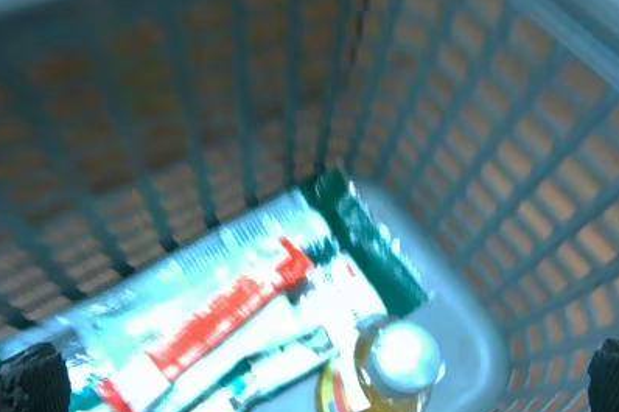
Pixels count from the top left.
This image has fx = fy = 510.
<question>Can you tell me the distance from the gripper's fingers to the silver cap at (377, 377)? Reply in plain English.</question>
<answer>5 in in a straight line.</answer>
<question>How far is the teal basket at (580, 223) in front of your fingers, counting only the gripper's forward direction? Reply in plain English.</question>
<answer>7 in in the pointing direction.</answer>
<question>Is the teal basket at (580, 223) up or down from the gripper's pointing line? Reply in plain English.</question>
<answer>For pointing at the teal basket at (580, 223), the required vertical shift in the gripper's own frame is down.</answer>
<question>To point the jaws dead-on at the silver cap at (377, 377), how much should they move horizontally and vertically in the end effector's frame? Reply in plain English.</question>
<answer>To center the silver cap at (377, 377) on the tool axis, the gripper moves 1 in to the right and 4 in down.</answer>
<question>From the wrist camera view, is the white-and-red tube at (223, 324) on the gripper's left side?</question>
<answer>Yes</answer>
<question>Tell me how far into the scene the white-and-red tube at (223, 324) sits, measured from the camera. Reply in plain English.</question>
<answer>It's roughly 13 in from the lens.</answer>
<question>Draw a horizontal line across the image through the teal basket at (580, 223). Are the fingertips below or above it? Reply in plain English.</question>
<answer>In the image, the fingertips are below the teal basket at (580, 223).</answer>
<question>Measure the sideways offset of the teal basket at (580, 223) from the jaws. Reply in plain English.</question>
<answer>Looks like 6 in to the right.</answer>
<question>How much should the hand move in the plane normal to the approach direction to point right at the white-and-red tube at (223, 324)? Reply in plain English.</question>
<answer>It's 3 in to the left and 6 in down.</answer>
